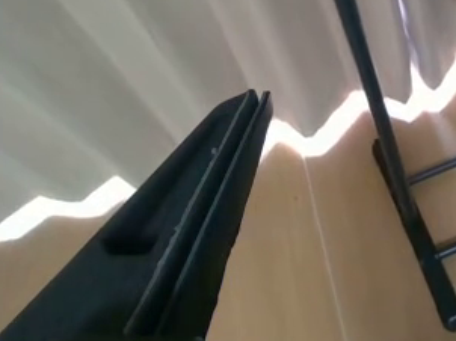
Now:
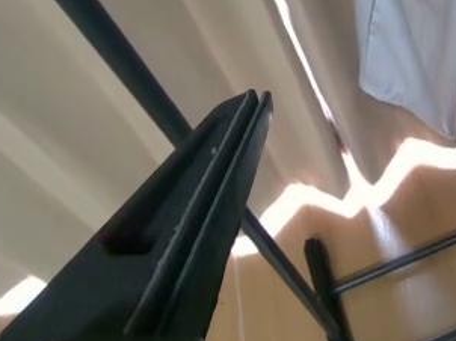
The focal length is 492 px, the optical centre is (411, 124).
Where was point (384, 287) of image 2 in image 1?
[450, 180]
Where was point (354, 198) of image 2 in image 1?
[416, 102]
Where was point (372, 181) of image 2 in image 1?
[433, 86]
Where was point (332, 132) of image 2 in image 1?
[404, 34]
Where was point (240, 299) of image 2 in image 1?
[312, 196]
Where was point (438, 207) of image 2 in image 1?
out of view
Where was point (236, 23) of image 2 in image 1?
out of view
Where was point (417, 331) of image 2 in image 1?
out of view
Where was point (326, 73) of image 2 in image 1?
out of view
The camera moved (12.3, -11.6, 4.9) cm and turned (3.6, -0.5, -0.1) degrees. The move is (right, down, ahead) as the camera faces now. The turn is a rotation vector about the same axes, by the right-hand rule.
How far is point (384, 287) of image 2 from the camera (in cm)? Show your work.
Match in image 1: (450, 180)
Lens distortion: small
With the camera's turn undone = (450, 180) rotated by (-3.6, 0.5, 0.1) degrees = (455, 212)
Parallax in y = 212 − 287 = -75 px
Pixels from centre = 212 − 124 = 88 px
Depth = (focal length × move down − pixels from centre × move ahead) / parallax = (492 × (-11.6) − 88 × 4.9) / (-75) = (-5707.2 − 431.2) / (-75) = -6138.4 / (-75) = 81.8 cm
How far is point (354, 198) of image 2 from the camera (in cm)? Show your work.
Match in image 1: (416, 102)
Lens distortion: small
With the camera's turn undone = (416, 102) rotated by (-3.6, 0.5, 0.1) degrees = (420, 133)
Parallax in x = 420 − 354 = 66 px
Pixels from centre = 420 − 411 = 9 px
Depth = (focal length × move right − pixels from centre × move ahead) / parallax = (492 × 12.3 − 9 × 4.9) / 66 = (6051.6 − 44.1) / 66 = 6007.5 / 66 = 91.0 cm
